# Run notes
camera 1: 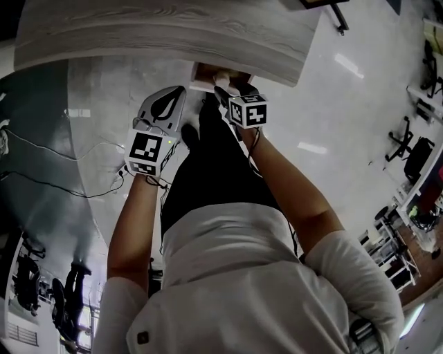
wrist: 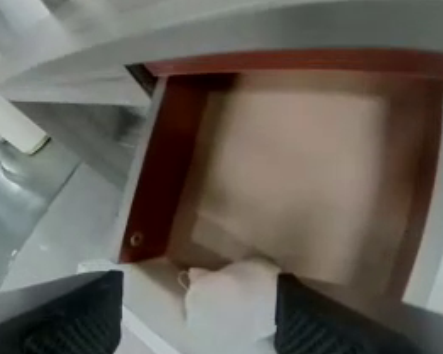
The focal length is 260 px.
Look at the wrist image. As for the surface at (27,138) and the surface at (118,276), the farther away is the surface at (27,138).
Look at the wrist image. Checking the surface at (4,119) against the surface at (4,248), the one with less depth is the surface at (4,248).
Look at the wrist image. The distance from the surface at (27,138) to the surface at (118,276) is 1328 millimetres.
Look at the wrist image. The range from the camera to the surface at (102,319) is 76 millimetres.
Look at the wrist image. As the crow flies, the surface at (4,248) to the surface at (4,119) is 592 millimetres.
